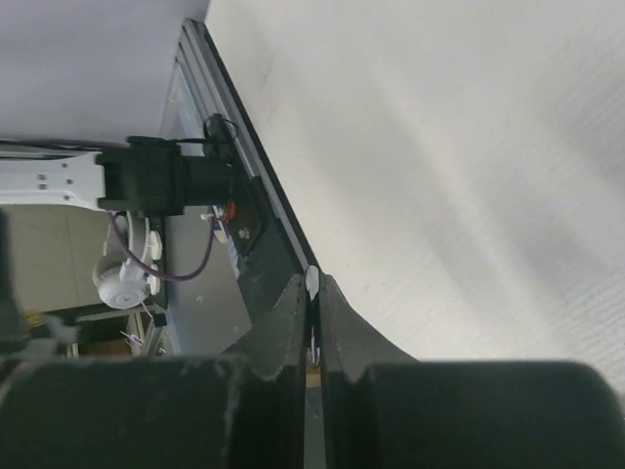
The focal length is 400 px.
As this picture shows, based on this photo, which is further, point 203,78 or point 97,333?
point 97,333

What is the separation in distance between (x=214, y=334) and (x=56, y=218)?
2.496 m

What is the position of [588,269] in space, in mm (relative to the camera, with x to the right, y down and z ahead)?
(136, 17, 193)

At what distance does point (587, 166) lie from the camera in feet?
0.625

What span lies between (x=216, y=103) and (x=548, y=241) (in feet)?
1.533

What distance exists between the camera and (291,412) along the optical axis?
6.2cm

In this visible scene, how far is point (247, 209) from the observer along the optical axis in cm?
47.9

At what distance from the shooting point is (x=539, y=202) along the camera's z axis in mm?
210

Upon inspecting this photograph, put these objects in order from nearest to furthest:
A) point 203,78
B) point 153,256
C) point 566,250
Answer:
point 566,250 < point 203,78 < point 153,256

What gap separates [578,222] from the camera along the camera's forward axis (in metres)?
0.195

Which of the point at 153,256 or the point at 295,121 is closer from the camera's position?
the point at 295,121

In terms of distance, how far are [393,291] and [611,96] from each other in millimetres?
179

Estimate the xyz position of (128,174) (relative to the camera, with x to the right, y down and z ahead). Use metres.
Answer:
(-0.194, -0.063, 0.422)

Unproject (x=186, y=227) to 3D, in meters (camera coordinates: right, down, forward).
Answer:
(-0.217, -0.012, 0.694)

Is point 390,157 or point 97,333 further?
point 97,333

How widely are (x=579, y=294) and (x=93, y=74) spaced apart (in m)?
0.739

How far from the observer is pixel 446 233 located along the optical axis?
260 mm

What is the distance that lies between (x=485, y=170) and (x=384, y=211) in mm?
87

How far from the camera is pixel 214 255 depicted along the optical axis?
60.4 cm

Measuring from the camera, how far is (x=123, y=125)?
2.500 feet

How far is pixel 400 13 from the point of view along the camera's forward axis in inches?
11.00

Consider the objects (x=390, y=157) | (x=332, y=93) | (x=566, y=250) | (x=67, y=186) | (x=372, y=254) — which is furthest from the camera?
(x=67, y=186)

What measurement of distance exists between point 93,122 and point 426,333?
2.349ft
